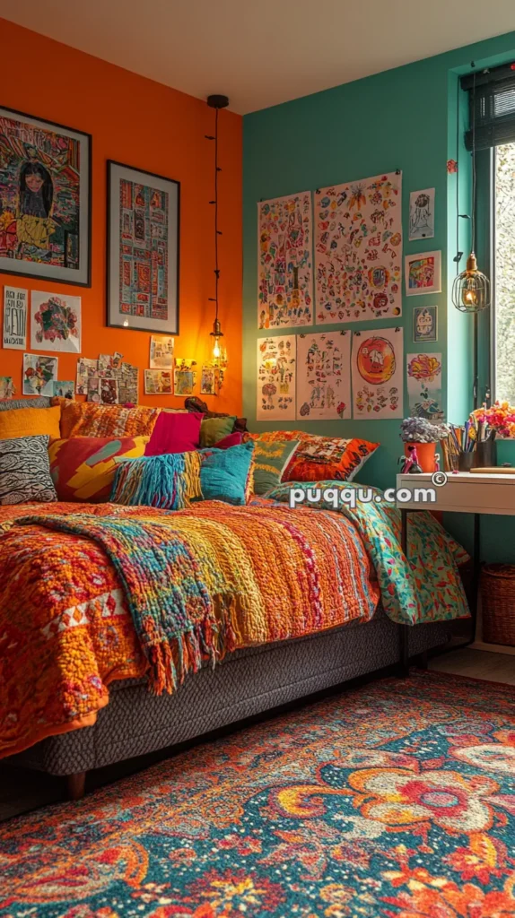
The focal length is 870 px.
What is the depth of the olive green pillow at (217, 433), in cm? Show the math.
Opposite edges: (199, 431), (233, 431)
Actual size ≈ 14.5 cm
Apparent size = 233 - 199 = 34 px
Distance from the camera = focal length * actual size / apparent size = 870 * 14.5 / 34 = 371.0 cm
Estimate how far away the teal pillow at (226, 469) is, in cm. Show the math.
Opposite edges: (242, 443), (241, 505)
Actual size ≈ 22.8 cm
Apparent size = sqrt((242 - 241)^2 + (505 - 443)^2) = 62 px
Distance from the camera = focal length * actual size / apparent size = 870 * 22.8 / 62 = 319.9 cm
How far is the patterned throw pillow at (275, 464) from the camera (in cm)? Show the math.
Opposite edges: (261, 440), (261, 495)
Actual size ≈ 23.6 cm
Apparent size = 495 - 440 = 55 px
Distance from the camera = focal length * actual size / apparent size = 870 * 23.6 / 55 = 373.3 cm
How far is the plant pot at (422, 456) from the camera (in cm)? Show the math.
Opposite edges: (405, 455), (436, 455)
Actual size ≈ 12.5 cm
Apparent size = 436 - 405 = 31 px
Distance from the camera = focal length * actual size / apparent size = 870 * 12.5 / 31 = 350.8 cm
